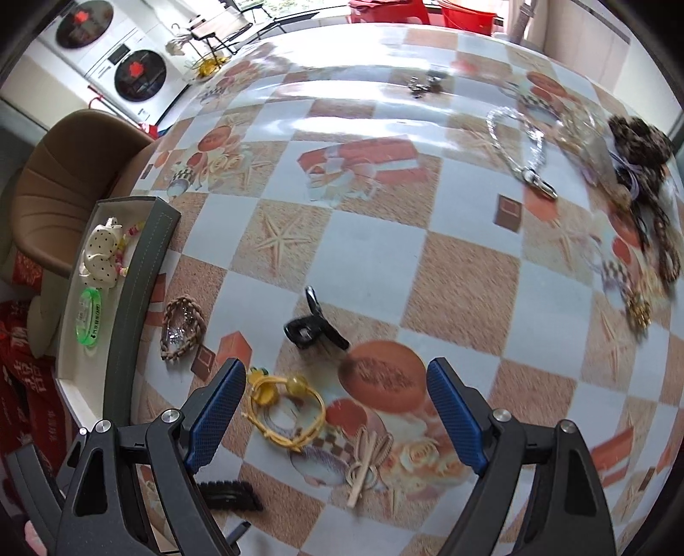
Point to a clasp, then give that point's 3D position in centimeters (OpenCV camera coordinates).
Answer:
[519,145], at (15.1, -12.0, 15.0)

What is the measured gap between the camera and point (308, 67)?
23.6cm

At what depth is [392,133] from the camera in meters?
0.182

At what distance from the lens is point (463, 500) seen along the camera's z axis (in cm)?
11.2

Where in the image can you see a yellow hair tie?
[284, 406]

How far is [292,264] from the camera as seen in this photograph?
0.178 m

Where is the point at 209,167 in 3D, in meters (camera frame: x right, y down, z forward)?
(-0.133, -0.131, 0.233)

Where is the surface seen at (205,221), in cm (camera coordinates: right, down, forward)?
(-11.8, -6.4, 21.4)

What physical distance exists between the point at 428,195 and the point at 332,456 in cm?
18.2

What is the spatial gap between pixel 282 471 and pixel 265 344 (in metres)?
0.090

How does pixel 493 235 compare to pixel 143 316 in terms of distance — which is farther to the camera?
pixel 143 316

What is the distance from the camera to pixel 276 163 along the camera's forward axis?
0.676 ft

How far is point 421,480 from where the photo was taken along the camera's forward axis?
123 mm

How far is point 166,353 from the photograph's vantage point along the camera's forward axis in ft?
0.614

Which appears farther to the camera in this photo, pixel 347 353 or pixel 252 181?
pixel 252 181

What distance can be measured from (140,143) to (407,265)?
875 millimetres

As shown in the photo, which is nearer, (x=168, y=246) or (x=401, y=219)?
(x=401, y=219)

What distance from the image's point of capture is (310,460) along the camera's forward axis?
0.144 meters

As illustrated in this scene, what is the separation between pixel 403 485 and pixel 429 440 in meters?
0.034
